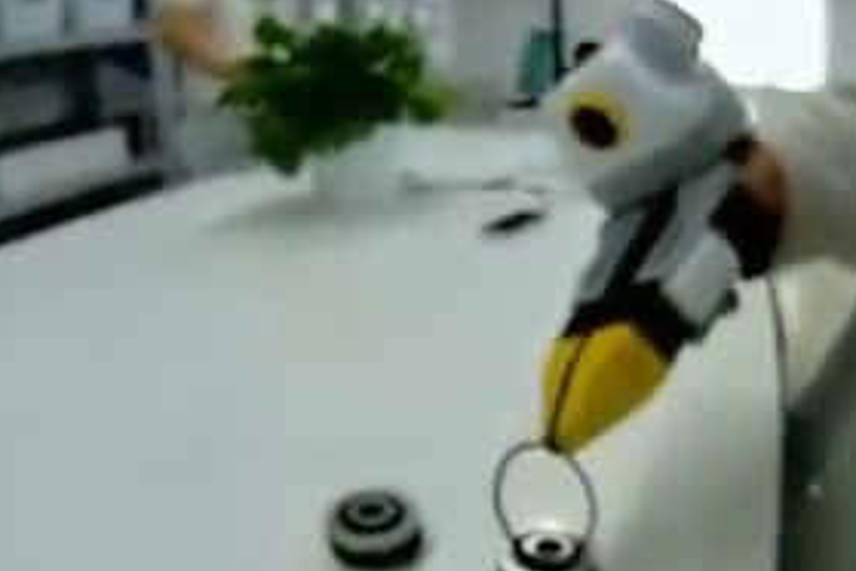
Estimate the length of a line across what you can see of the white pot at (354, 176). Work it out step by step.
Physical size: about 12.5 cm
Opposite edges: (321, 193), (396, 159)
Size in the image = sqrt((396 - 321)^2 + (193 - 159)^2) = 82 px
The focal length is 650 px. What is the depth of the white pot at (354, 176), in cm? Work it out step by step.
Depth = focal length * physical size / size in the image = 650 * 12.5 / 82 = 99.1 cm
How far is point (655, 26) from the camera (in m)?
0.236
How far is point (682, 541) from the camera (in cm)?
28.4
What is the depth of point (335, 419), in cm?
39.9
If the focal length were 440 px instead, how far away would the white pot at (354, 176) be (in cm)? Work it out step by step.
Depth = focal length * physical size / size in the image = 440 * 12.5 / 82 = 67.1 cm
